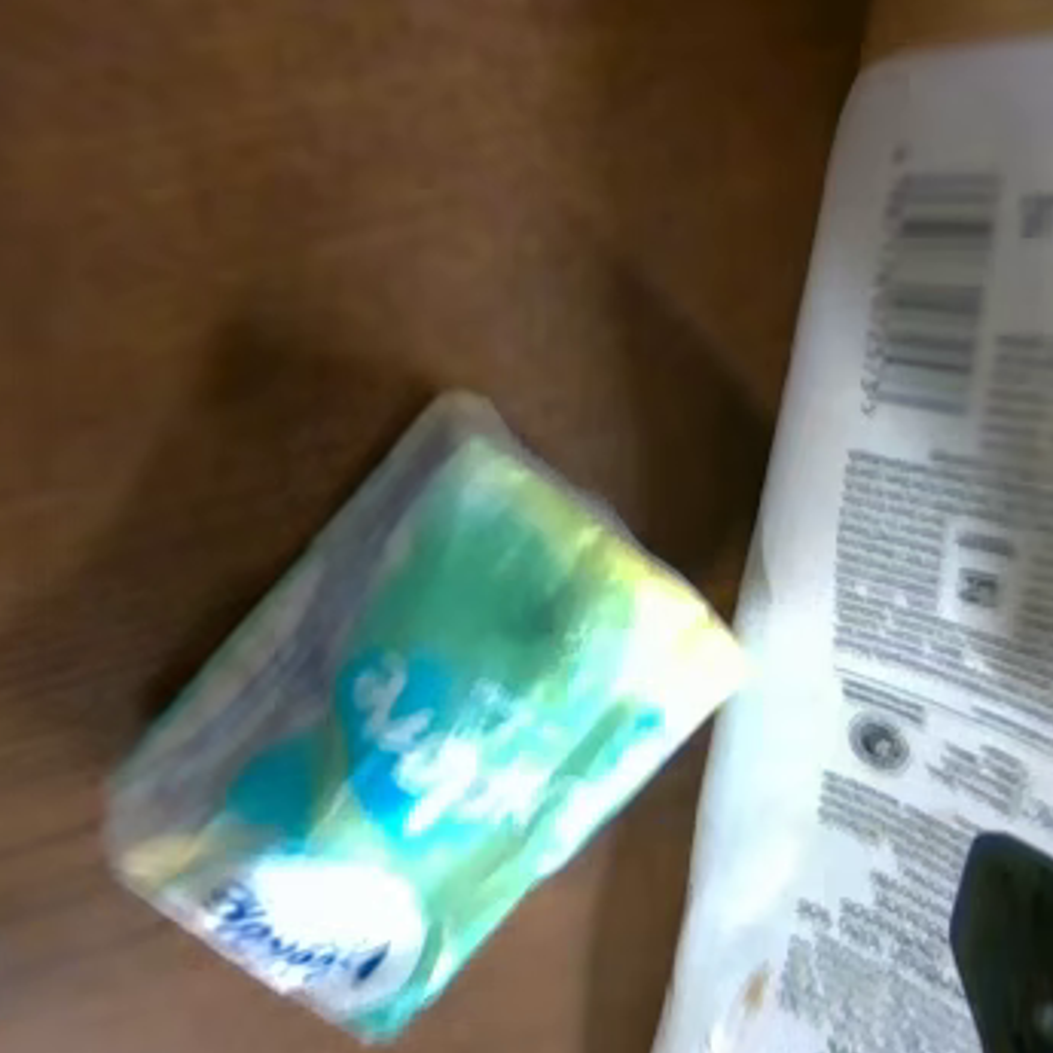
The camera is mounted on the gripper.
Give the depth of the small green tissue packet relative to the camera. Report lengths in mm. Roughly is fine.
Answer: 116 mm
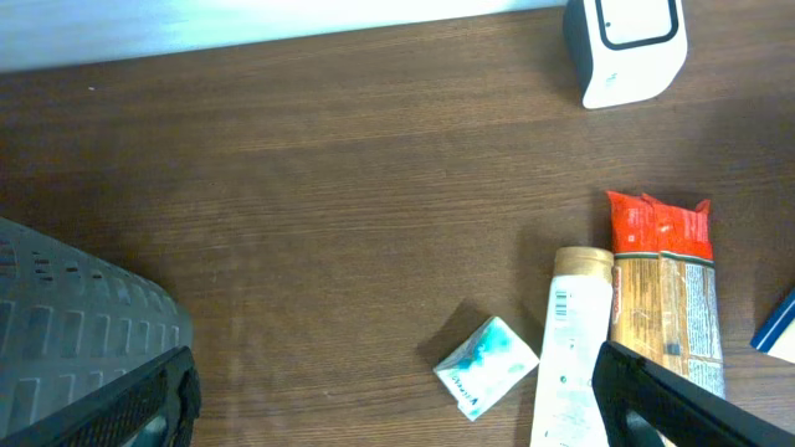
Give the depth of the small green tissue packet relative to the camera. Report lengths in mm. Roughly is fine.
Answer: 336 mm
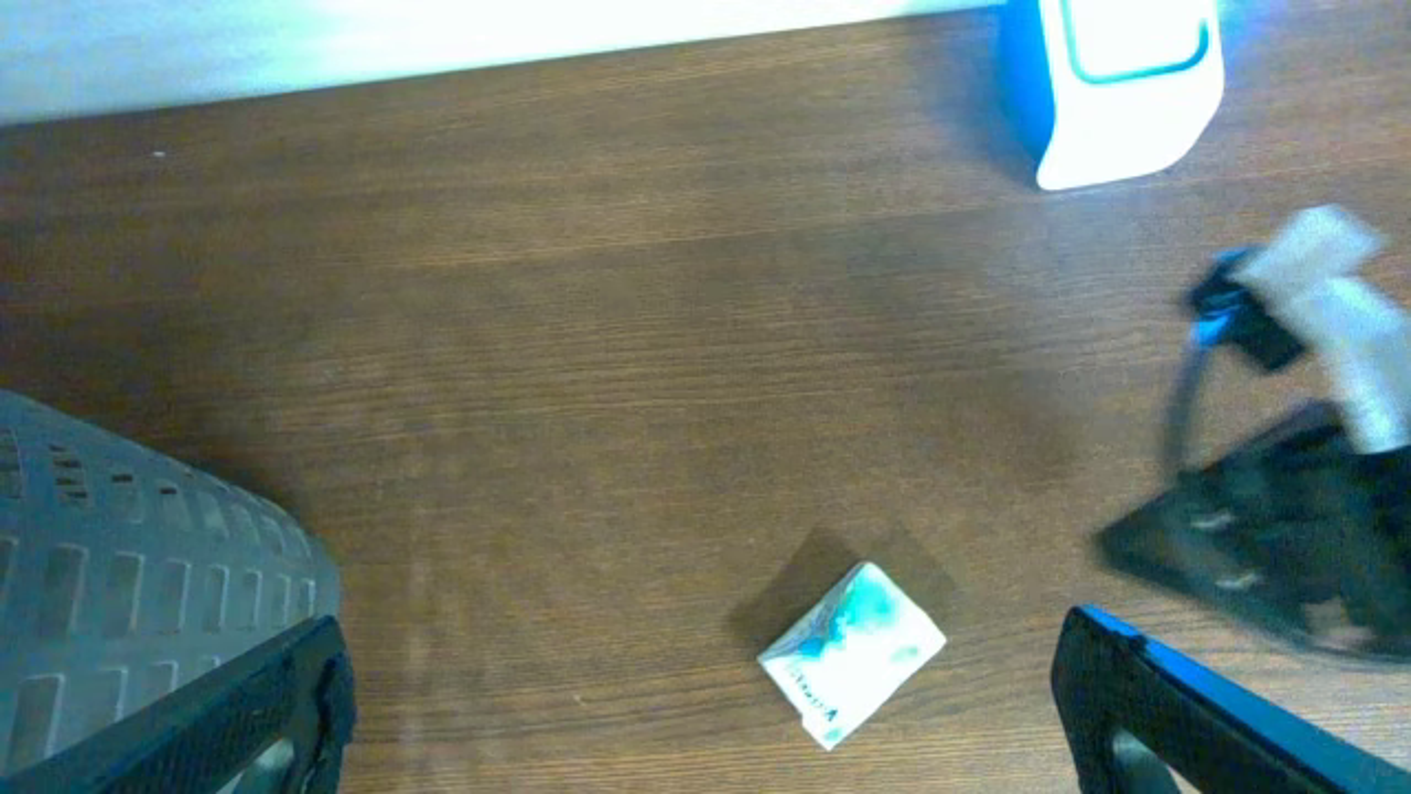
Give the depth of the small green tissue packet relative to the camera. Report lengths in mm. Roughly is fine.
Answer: 334 mm
